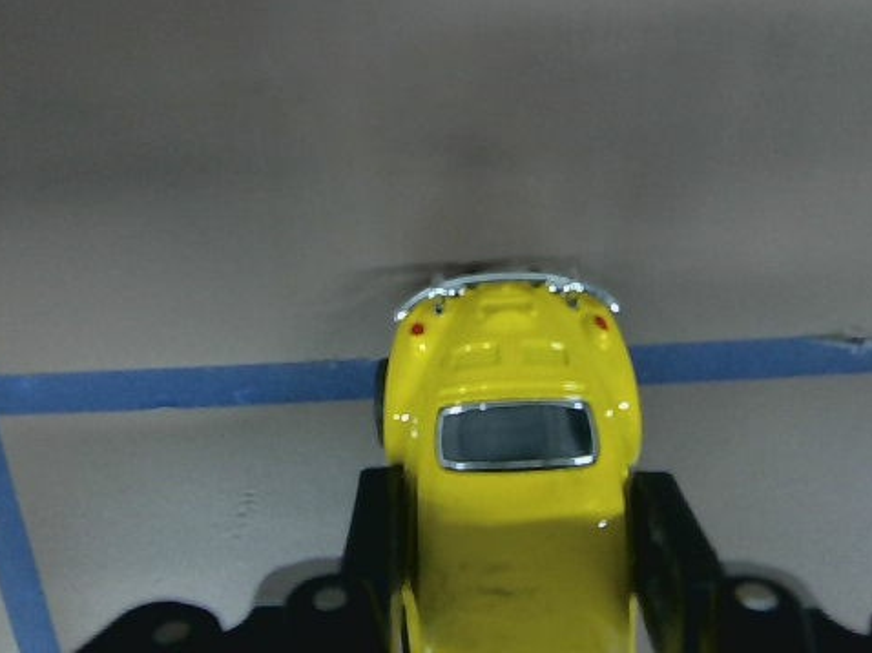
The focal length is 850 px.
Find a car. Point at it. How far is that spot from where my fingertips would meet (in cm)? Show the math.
Where the fingertips would meet: at (513, 521), depth ≈ 16.0 cm
Car: at (506, 396), depth ≈ 14.3 cm
Forward = object depth - fingertip depth = 14.3 - 16.0 = -1.7 cm
Right of the fingertips ≈ -0.3 cm
Down from the fingertips ≈ -2.7 cm
Straight-line distance = √(forward² + right² + down²) = √((-1.7)² + (-0.3)² + (-2.7)²) = 3.2 cm
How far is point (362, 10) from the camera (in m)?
0.16
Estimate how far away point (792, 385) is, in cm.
18.9
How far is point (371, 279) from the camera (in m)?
0.18
